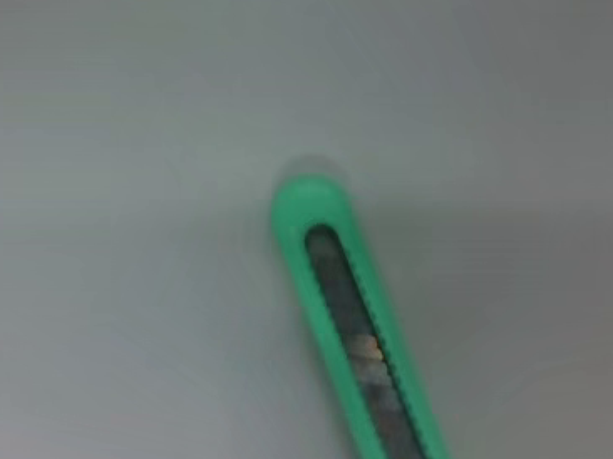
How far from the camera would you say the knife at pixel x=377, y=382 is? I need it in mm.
Somewhere near 191 mm.
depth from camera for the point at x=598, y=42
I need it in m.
Approximately 0.200 m.
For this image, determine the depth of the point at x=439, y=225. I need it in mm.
It's 197 mm away.
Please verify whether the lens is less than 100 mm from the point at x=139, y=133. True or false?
false
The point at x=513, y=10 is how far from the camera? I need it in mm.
That's 199 mm.
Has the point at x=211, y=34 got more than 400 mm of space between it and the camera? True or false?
false
